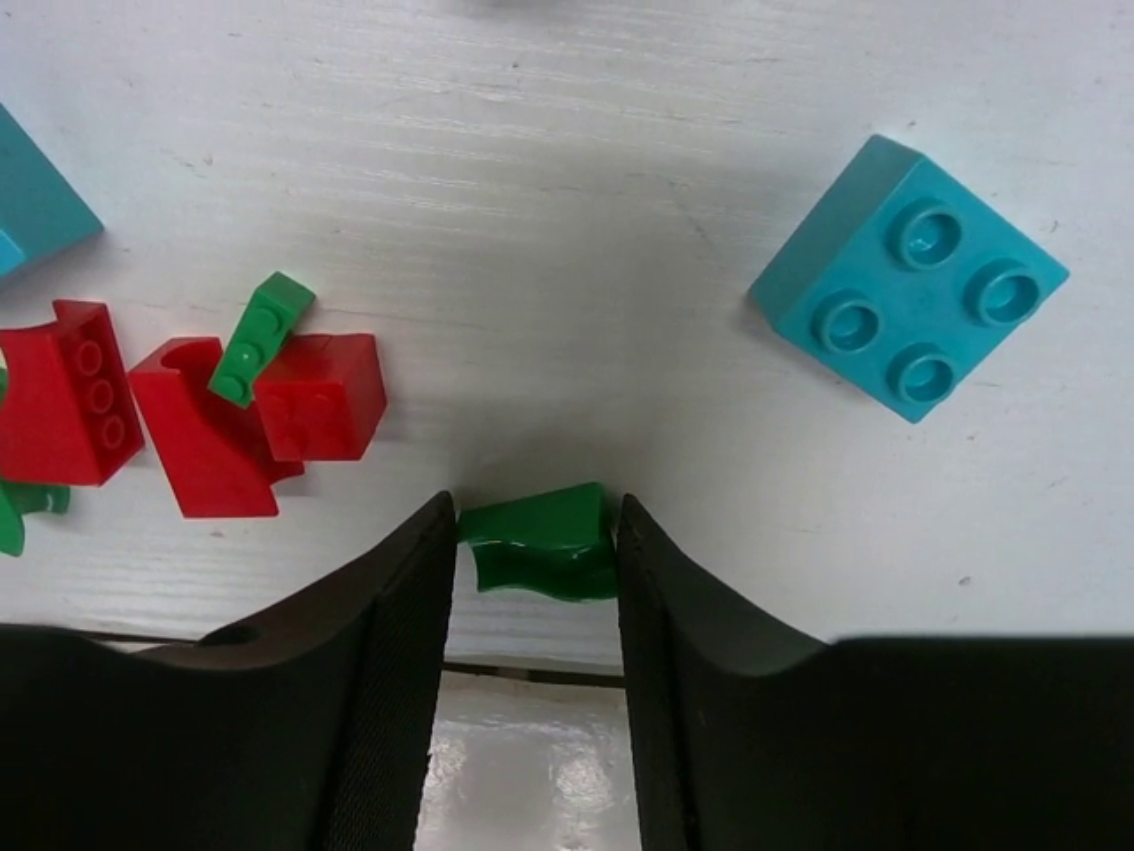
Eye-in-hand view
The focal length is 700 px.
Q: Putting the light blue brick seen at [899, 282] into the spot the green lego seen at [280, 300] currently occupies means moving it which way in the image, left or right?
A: left
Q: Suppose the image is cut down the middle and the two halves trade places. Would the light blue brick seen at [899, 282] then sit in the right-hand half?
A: no
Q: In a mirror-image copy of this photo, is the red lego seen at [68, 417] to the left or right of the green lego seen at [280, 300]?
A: right
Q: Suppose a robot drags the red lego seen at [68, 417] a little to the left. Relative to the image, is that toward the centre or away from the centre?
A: away from the centre
